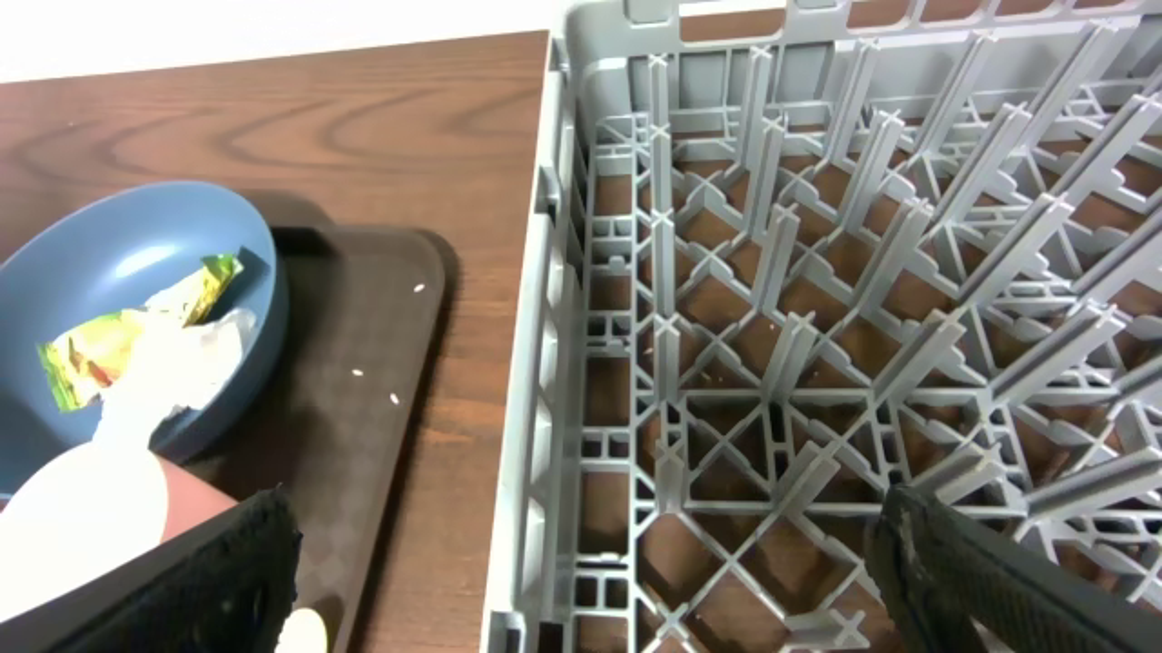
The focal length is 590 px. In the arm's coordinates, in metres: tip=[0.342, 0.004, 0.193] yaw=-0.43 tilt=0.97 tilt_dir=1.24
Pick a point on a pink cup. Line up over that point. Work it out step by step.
Pink cup: pixel (100, 517)
Spot straight below the gripper: (640, 624)
Gap right in the picture ≈ -0.201 m
Gap up in the picture ≈ 0.031 m
Picture right, in the arm's axes = (cos(yaw), sin(yaw)) = (cos(-0.43), sin(-0.43)) = (0.909, -0.417)
Picture up, in the arm's axes = (-sin(yaw), cos(yaw)) = (0.417, 0.909)
Move = gap right * picture right + gap up * picture up = -0.201 * (0.909, -0.417) + 0.031 * (0.417, 0.909) = (-0.170, 0.112) m
Target = tip + move = (0.342, 0.004) + (-0.170, 0.112) = (0.172, 0.116) m
Length of the move = sqrt((-0.170)^2 + 0.112^2) = 0.204 m
Lined up already (within 0.02 m)? 0.204 >= 0.02, so no
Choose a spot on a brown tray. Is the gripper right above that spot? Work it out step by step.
Brown tray: pixel (393, 345)
Spot straight below the gripper: (640, 624)
Gap right in the picture ≈ -0.140 m
Gap up in the picture ≈ 0.150 m
Picture right, in the arm's axes = (cos(yaw), sin(yaw)) = (cos(-0.43), sin(-0.43)) = (0.909, -0.417)
Picture up, in the arm's axes = (-sin(yaw), cos(yaw)) = (0.417, 0.909)
Move = gap right * picture right + gap up * picture up = -0.140 * (0.909, -0.417) + 0.150 * (0.417, 0.909) = (-0.065, 0.195) m
Target = tip + move = (0.342, 0.004) + (-0.065, 0.195) = (0.277, 0.199) m
Length of the move = sqrt((-0.065)^2 + 0.195^2) = 0.206 m
Lined up (within 0.02 m)? 0.206 >= 0.02, so no
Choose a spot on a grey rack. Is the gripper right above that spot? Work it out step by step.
Grey rack: pixel (763, 272)
Spot straight below the gripper: (640, 624)
Gap right in the picture ≈ 0.070 m
Gap up in the picture ≈ 0.152 m
Picture right, in the arm's axes = (cos(yaw), sin(yaw)) = (cos(-0.43), sin(-0.43)) = (0.909, -0.417)
Picture up, in the arm's axes = (-sin(yaw), cos(yaw)) = (0.417, 0.909)
Move = gap right * picture right + gap up * picture up = 0.070 * (0.909, -0.417) + 0.152 * (0.417, 0.909) = (0.127, 0.109) m
Target = tip + move = (0.342, 0.004) + (0.127, 0.109) = (0.469, 0.113) m
Length of the move = sqrt(0.127^2 + 0.109^2) = 0.167 m
Lined up (within 0.02 m)? 0.167 >= 0.02, so no
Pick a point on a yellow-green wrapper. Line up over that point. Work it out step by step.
Yellow-green wrapper: pixel (100, 345)
Spot straight below the gripper: (640, 624)
Gap right in the picture ≈ -0.306 m
Gap up in the picture ≈ 0.144 m
Picture right, in the arm's axes = (cos(yaw), sin(yaw)) = (cos(-0.43), sin(-0.43)) = (0.909, -0.417)
Picture up, in the arm's axes = (-sin(yaw), cos(yaw)) = (0.417, 0.909)
Move = gap right * picture right + gap up * picture up = -0.306 * (0.909, -0.417) + 0.144 * (0.417, 0.909) = (-0.218, 0.258) m
Target = tip + move = (0.342, 0.004) + (-0.218, 0.258) = (0.124, 0.262) m
Length of the move = sqrt((-0.218)^2 + 0.258^2) = 0.338 m
Lined up already (within 0.02 m)? 0.338 >= 0.02, so no
